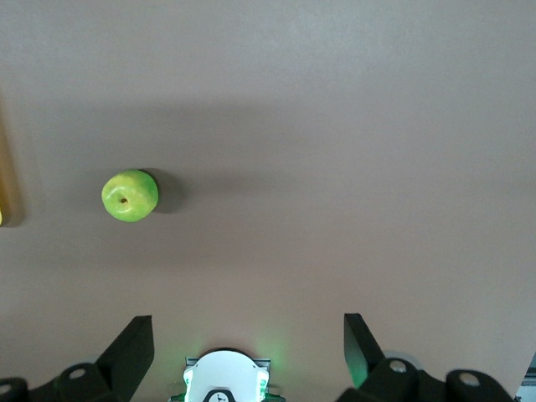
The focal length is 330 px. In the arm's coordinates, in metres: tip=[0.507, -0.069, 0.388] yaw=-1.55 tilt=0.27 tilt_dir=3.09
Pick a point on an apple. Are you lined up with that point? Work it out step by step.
Apple: at (130, 195)
Where the gripper would land: (265, 147)
Offset right in the image ≈ -0.204 m
Offset up in the image ≈ -0.057 m
Image right, in the arm's axes = (cos(yaw), sin(yaw)) = (cos(-1.55), sin(-1.55)) = (0.021, -1.000)
Image up, in the arm's axes = (-sin(yaw), cos(yaw)) = (1.000, 0.021)
Move = offset right × image right + offset up × image up = -0.204 × (0.021, -1.000) + (-0.057) × (1.000, 0.021) = (-0.061, 0.203) m
Goal = tip + move = (0.507, -0.069) + (-0.061, 0.203) = (0.446, 0.134) m
Distance to move = √((-0.061)² + 0.203²) = 0.212 m
Lined up (within 0.02 m)? 0.212 ≥ 0.02, so no
